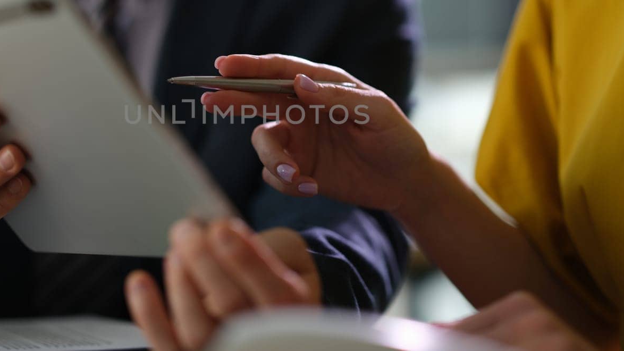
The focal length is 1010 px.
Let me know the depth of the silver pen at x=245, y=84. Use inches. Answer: 27
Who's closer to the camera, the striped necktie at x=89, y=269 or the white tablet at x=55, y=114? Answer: white tablet
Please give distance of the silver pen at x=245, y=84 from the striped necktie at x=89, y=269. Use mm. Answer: 308
